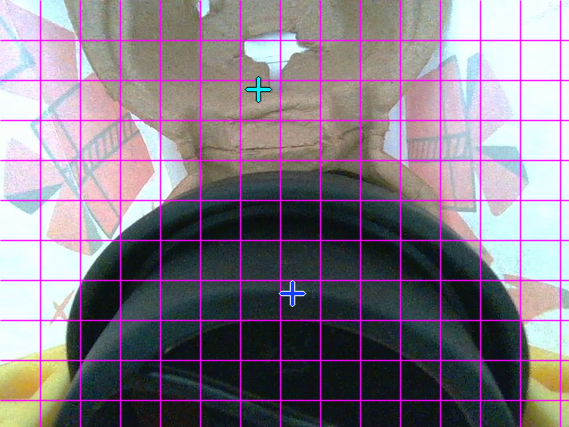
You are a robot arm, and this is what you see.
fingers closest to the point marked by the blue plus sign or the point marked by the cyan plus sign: the point marked by the blue plus sign
